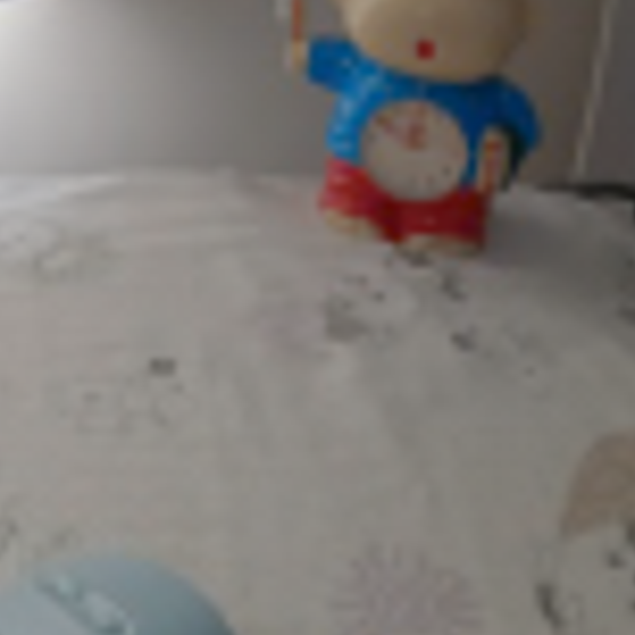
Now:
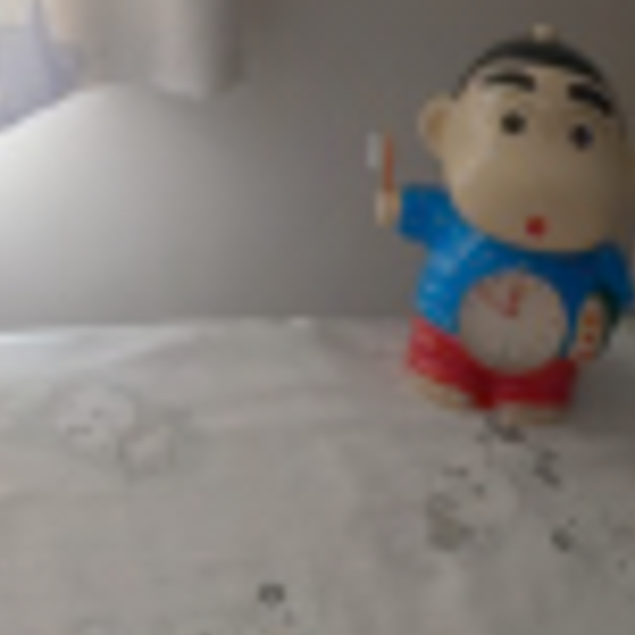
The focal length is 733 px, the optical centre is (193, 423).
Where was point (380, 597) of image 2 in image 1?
[269, 372]
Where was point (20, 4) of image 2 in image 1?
out of view
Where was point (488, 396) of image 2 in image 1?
[397, 228]
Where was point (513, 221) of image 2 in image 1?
[405, 47]
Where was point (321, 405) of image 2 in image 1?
[232, 231]
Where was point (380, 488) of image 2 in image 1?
[280, 293]
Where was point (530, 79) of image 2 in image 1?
out of view
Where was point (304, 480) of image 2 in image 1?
[207, 284]
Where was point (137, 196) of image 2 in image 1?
[83, 85]
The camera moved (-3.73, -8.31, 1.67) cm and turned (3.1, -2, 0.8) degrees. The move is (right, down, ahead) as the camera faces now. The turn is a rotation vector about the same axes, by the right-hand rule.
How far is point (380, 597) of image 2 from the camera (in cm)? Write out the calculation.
In image 1: (269, 372)
Lens distortion: too large to triangulate
Depth ~ 31.3 cm
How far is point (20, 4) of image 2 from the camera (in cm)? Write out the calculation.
In image 1: out of view, so can't triangulate
Depth ~ 48.1 cm
